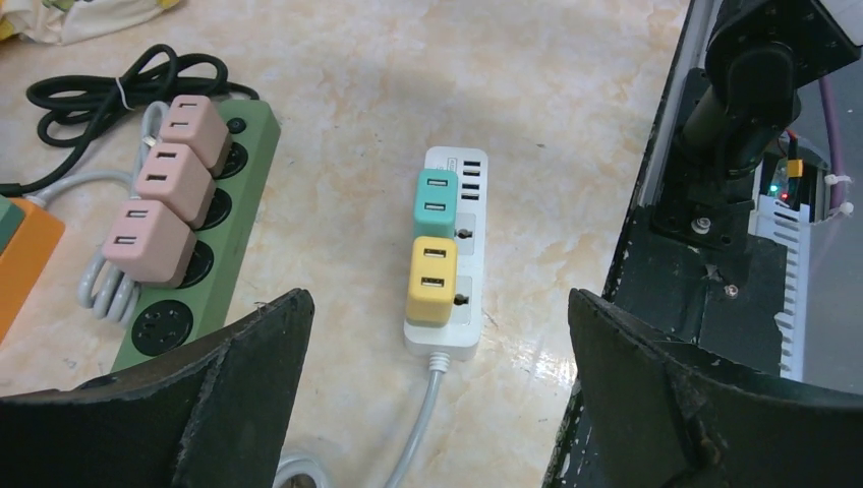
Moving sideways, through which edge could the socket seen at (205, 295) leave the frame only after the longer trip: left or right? right
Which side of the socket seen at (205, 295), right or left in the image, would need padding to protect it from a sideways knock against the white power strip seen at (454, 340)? right
